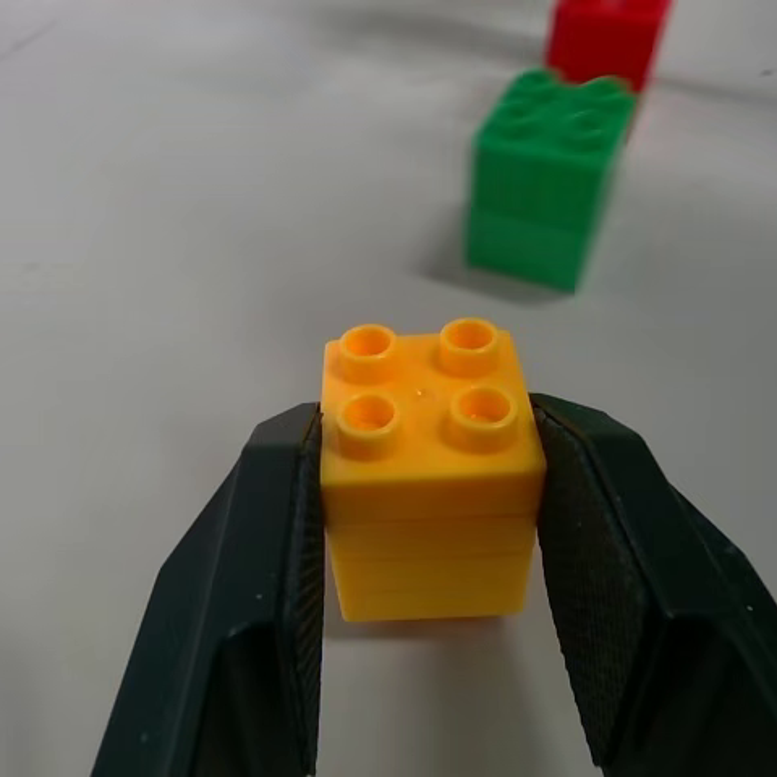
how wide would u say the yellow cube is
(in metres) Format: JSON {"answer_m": 0.029}
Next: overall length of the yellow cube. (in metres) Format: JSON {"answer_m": 0.045}
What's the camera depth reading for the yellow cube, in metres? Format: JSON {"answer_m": 0.085}
